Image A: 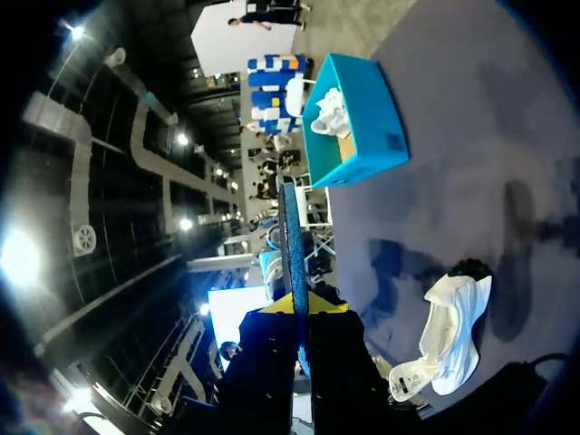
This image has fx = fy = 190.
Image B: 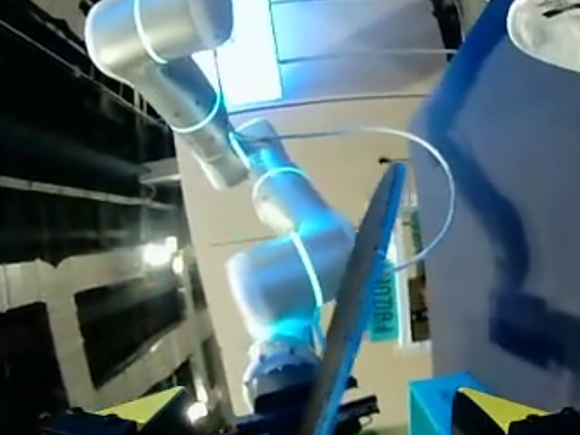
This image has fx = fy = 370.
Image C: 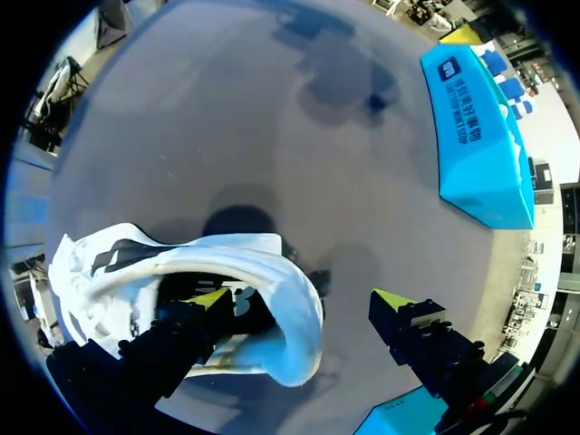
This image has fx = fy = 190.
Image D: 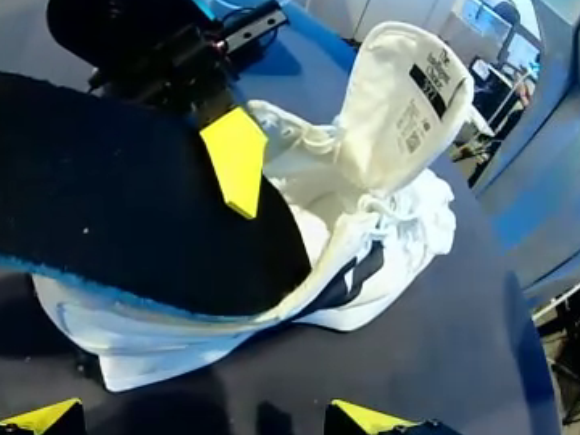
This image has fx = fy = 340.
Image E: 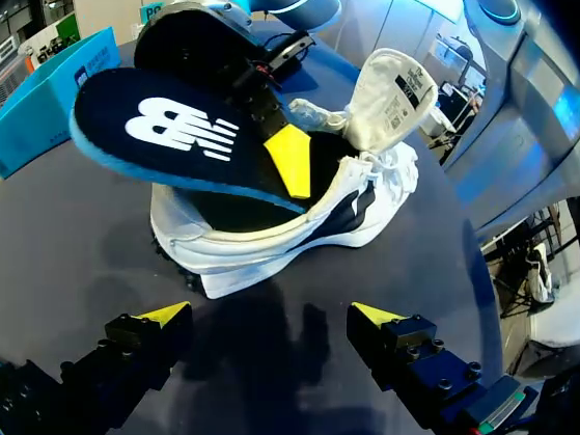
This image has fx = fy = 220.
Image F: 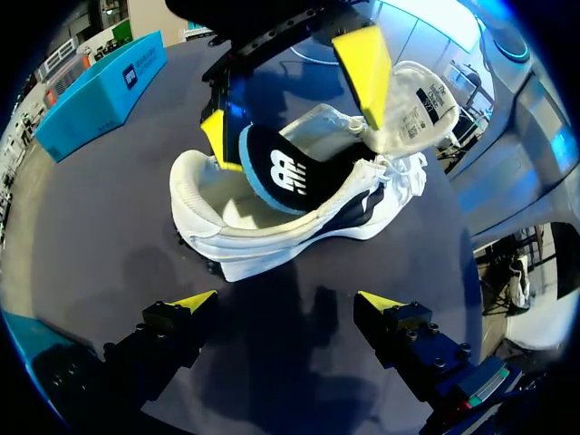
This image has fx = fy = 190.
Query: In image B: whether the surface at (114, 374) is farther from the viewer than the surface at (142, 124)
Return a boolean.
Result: False
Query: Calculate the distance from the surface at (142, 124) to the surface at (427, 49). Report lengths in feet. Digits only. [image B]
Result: 17.7
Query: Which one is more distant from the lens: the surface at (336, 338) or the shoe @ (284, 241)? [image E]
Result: surface at (336, 338)
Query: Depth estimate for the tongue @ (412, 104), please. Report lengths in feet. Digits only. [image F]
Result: 0.3
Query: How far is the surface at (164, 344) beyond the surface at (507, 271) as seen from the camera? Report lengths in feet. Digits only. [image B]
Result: 18.7
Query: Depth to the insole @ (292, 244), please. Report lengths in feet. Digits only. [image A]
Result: 0.3
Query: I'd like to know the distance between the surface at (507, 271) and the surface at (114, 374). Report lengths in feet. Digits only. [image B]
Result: 19.0
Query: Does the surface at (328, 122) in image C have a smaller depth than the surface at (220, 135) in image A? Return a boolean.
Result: True
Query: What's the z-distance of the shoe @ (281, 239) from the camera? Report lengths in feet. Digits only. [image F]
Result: 0.4
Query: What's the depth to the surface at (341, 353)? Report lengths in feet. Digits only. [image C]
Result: 0.6
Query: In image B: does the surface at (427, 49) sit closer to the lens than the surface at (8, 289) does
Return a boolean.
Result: True
